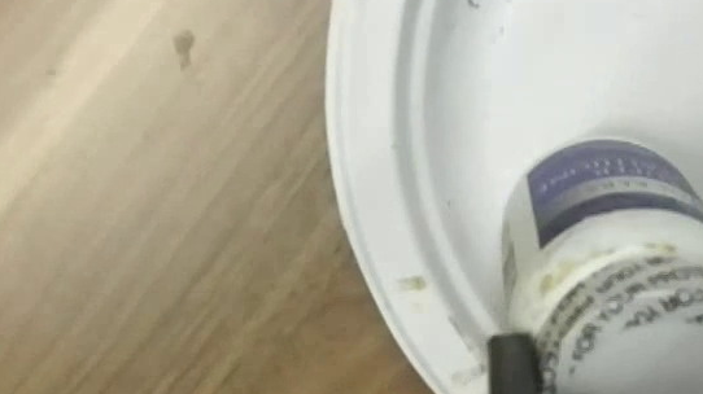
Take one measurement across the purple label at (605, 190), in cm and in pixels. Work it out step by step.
True span ≈ 3.4 cm
Edge pixels: (530, 196), (690, 184)
Span in the image = √((690 - 530)² + (196 - 184)²) = 160 px
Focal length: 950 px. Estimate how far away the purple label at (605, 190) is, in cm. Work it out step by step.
Depth = focal length × true span / span in the image = 950 × 3.4 / 160 = 20.2 cm
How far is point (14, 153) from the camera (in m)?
0.237
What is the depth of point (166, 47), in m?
0.230
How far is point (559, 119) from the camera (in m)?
0.229
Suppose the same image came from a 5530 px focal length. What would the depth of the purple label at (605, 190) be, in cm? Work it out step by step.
Depth = focal length × true span / span in the image = 5530 × 3.4 / 160 = 117.5 cm
